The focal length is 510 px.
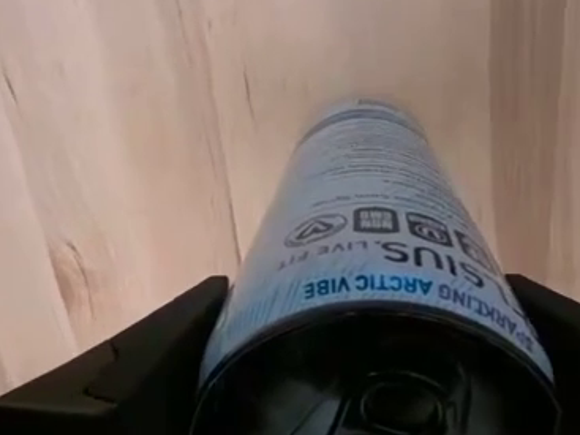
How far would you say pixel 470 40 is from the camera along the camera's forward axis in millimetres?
192

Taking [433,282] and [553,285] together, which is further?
[553,285]

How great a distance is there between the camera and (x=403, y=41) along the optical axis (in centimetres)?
19.5

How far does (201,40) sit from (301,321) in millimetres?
166

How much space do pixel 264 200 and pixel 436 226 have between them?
0.482 ft

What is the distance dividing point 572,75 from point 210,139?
0.486 feet

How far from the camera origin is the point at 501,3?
186mm

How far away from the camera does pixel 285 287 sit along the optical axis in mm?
73

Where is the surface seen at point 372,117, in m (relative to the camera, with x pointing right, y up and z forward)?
(0.027, 0.033, 0.166)

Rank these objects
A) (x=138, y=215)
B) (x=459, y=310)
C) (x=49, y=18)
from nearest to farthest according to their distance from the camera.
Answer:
(x=459, y=310) → (x=49, y=18) → (x=138, y=215)

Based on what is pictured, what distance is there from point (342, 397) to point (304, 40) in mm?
160

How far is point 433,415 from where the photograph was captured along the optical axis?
0.071 m

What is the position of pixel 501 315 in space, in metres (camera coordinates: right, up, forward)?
(0.030, -0.014, 0.070)

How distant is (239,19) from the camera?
20.0 cm

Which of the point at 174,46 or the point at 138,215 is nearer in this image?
the point at 174,46

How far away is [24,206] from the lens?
0.796 ft

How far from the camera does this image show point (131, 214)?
9.34 inches

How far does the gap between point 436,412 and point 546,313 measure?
0.097ft

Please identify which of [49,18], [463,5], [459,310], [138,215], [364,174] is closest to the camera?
[459,310]

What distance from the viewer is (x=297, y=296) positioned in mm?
70

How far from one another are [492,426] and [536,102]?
0.162 meters

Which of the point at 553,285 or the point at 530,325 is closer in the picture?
the point at 530,325

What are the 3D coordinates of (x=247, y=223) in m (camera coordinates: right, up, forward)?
(-0.019, -0.003, 0.232)
